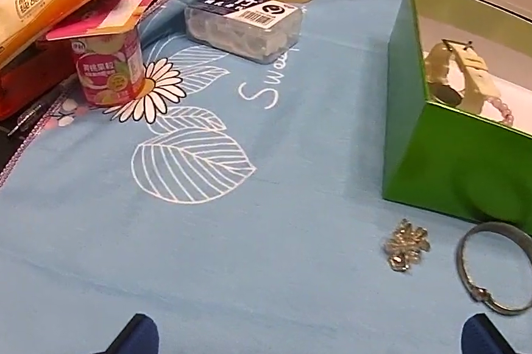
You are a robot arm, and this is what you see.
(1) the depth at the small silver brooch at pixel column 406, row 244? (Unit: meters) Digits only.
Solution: 0.184
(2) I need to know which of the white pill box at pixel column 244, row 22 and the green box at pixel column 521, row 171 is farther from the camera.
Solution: white pill box
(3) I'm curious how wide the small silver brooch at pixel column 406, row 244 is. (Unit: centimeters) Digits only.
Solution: 2.0
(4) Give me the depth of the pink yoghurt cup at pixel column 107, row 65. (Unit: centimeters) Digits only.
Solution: 20.6
